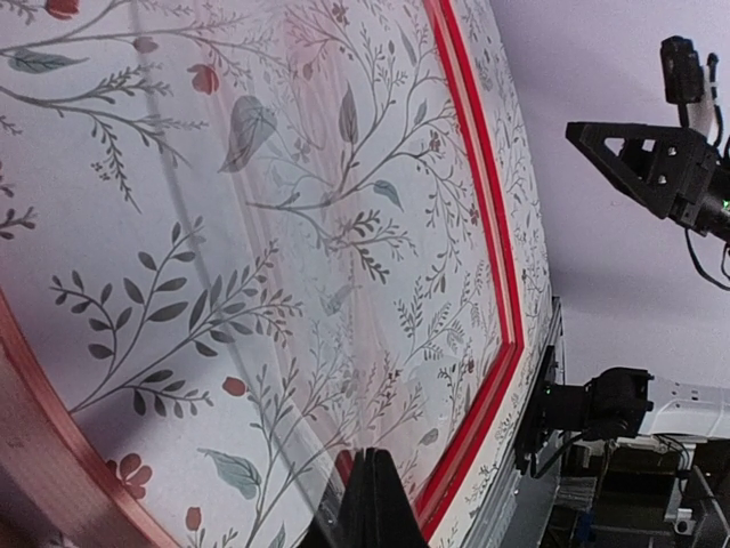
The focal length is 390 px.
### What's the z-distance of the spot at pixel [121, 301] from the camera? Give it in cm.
9.3 cm

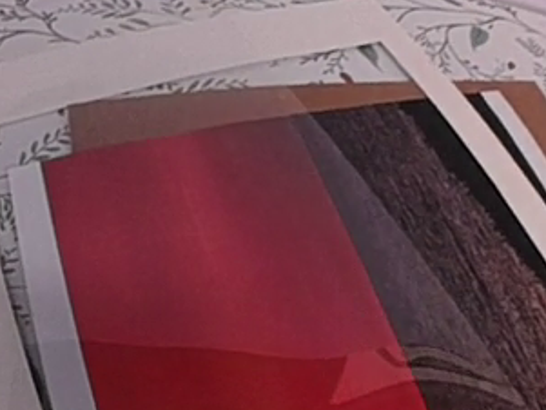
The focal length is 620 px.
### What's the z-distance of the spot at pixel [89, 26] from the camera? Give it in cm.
35.7 cm

